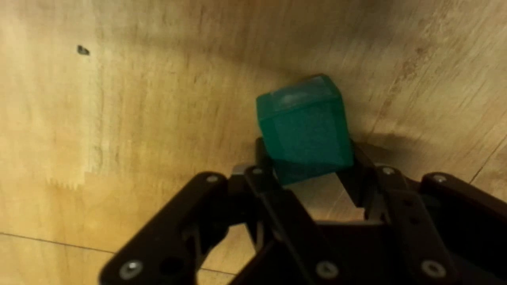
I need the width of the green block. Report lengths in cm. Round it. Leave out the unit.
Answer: 4
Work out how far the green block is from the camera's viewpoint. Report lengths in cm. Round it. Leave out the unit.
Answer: 14
